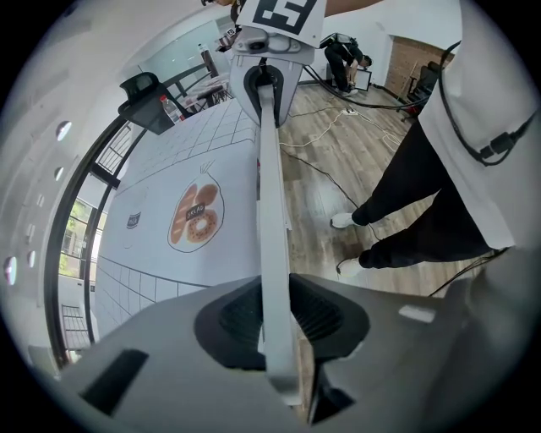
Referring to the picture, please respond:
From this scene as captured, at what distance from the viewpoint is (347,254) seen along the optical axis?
31.60 inches

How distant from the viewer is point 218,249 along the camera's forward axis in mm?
184

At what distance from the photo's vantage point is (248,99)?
0.146m

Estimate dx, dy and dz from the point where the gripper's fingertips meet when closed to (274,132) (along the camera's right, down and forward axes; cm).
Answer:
(-0.7, -15.9, 3.6)

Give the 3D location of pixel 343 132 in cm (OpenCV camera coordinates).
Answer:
(83.7, -99.1, 125.7)

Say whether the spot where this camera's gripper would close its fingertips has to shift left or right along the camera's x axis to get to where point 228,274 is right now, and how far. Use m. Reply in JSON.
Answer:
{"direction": "left", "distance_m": 0.072}

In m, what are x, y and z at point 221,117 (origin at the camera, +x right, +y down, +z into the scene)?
(-0.183, -0.339, 0.364)

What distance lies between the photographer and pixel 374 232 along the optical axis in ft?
2.657

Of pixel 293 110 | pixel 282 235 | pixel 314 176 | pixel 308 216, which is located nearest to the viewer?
pixel 282 235

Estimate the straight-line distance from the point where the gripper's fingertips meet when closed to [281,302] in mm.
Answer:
29

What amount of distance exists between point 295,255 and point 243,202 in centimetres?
76.2

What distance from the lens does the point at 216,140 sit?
0.993ft

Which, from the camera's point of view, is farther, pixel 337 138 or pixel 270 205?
pixel 337 138

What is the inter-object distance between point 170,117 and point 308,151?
1190 millimetres

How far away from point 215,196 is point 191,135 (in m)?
0.332

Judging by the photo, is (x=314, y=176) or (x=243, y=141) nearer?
(x=243, y=141)

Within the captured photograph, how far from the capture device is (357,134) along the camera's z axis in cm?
121.4

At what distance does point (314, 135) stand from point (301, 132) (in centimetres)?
16.7

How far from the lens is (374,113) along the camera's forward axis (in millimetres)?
1337

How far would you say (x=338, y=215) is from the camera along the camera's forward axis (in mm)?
877

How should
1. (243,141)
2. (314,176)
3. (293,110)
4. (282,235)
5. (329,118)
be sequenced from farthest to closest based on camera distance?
(293,110) → (329,118) → (314,176) → (243,141) → (282,235)

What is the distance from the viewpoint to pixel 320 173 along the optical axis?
3.566ft

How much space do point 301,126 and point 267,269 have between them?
1.800 meters

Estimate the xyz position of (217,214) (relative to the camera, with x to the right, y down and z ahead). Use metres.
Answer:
(-0.096, -0.001, 0.209)

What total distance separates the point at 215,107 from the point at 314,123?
1427mm

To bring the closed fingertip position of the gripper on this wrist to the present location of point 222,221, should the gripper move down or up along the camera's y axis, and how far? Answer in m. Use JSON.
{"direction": "up", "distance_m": 0.043}
